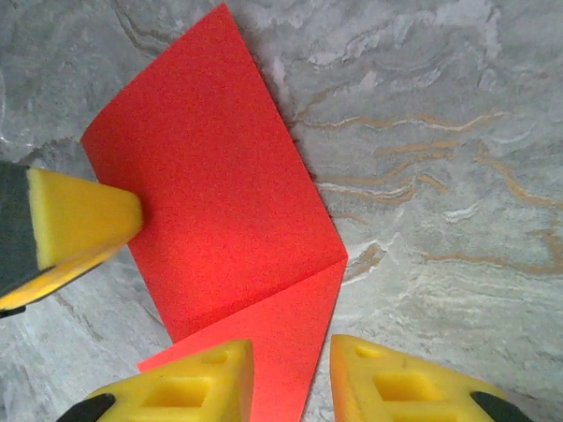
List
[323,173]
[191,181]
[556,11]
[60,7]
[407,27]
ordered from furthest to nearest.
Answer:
[60,7], [191,181], [323,173], [407,27], [556,11]

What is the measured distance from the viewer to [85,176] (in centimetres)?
25.0

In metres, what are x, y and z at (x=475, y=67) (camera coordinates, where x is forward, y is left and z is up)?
(0.087, -0.047, 0.034)

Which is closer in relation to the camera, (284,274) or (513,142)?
(513,142)

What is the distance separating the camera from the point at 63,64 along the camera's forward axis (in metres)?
0.256

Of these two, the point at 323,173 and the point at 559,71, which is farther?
the point at 323,173

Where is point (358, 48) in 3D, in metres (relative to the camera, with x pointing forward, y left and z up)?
(0.106, -0.023, 0.048)

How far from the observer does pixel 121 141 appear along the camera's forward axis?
0.168 meters

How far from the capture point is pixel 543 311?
0.082 meters

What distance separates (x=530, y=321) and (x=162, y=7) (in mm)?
187

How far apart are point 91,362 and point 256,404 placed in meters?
0.199

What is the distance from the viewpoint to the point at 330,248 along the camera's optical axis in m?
0.119

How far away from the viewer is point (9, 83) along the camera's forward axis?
34.5cm

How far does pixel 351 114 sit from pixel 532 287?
66mm

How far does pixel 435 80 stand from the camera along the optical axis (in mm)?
93

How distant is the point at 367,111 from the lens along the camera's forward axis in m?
0.107

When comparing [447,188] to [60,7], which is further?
[60,7]

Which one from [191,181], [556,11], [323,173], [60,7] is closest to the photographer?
[556,11]

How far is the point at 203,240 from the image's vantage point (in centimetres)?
14.6

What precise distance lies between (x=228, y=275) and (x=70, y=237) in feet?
0.186

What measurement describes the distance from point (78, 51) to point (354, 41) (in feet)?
0.680

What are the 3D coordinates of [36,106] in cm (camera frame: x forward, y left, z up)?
(30.2, 20.0, 8.6)
